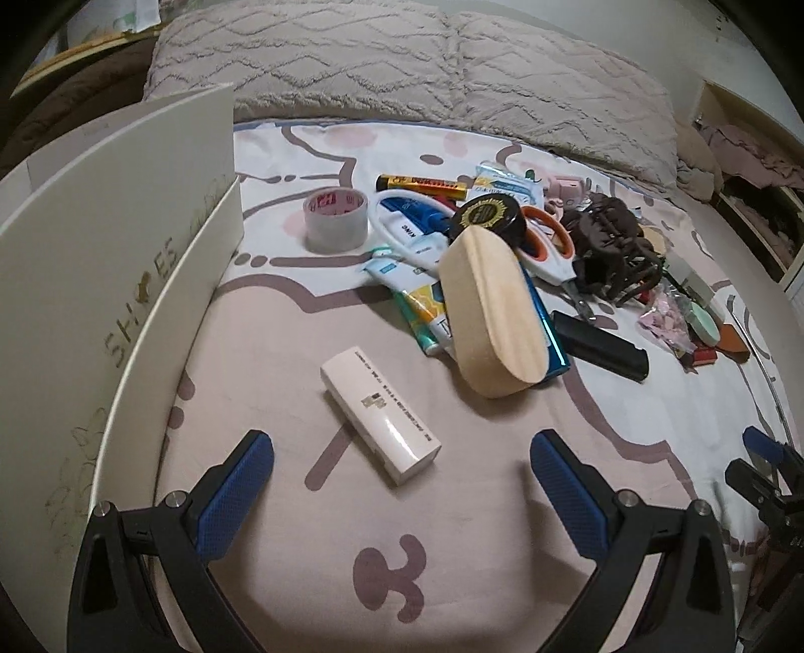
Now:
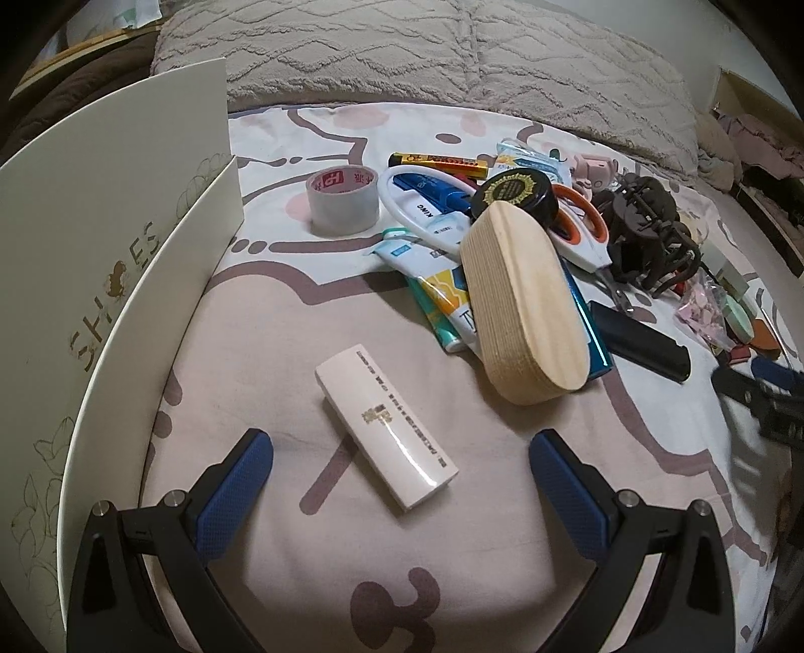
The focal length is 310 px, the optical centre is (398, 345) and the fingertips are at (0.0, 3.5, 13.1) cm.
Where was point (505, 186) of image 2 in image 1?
[480, 210]
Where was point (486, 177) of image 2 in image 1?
[464, 199]
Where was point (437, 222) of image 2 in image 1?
[419, 242]
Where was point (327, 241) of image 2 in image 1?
[322, 257]
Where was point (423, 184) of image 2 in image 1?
[408, 205]
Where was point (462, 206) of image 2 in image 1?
[441, 227]
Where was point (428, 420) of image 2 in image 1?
[415, 407]
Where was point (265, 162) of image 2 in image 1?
[261, 179]
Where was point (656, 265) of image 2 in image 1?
[618, 278]
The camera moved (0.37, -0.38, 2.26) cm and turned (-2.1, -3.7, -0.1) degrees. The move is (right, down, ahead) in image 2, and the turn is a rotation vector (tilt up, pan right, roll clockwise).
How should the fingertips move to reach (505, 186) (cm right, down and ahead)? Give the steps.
Match in image 1: (480, 210)
Lens distortion: too large to triangulate
Depth ~ 14.5 cm
Right of the camera ~ 5.8 cm
Down from the camera ~ -8.7 cm
From the fingertips = (right, down, depth) - fingertips = (5.8, -8.7, 14.5) - (0.0, 3.5, 13.1) = (5.8, -12.2, 1.4) cm
Is that point where the fingertips would close? no
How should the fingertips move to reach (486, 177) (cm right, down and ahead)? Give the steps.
Match in image 1: (464, 199)
Lens distortion: too large to triangulate
Depth ~ 20.6 cm
Right of the camera ~ 6.8 cm
Down from the camera ~ -13.0 cm
From the fingertips = (right, down, depth) - fingertips = (6.8, -13.0, 20.6) - (0.0, 3.5, 13.1) = (6.8, -16.5, 7.5) cm
Is that point where the fingertips would close? no
